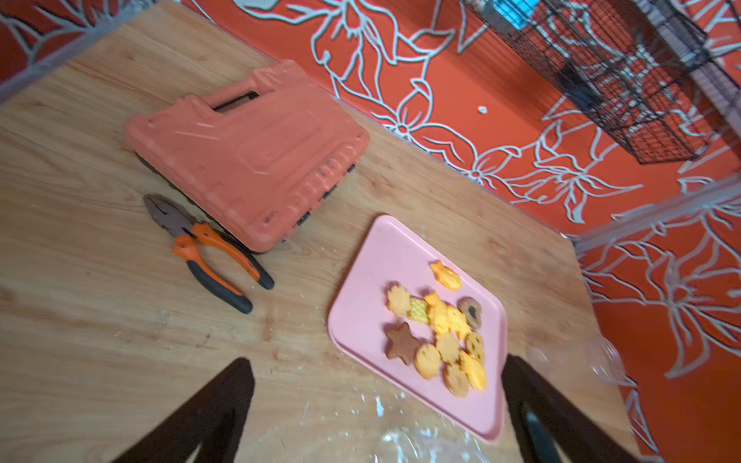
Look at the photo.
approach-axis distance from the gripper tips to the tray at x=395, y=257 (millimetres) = 303
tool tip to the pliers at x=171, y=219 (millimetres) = 299
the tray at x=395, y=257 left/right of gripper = right
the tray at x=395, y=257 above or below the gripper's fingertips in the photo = above
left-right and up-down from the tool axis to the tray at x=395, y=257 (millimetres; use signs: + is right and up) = 34, -156
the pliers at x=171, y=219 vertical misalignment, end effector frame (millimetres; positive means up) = -36
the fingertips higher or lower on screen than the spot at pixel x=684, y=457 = higher
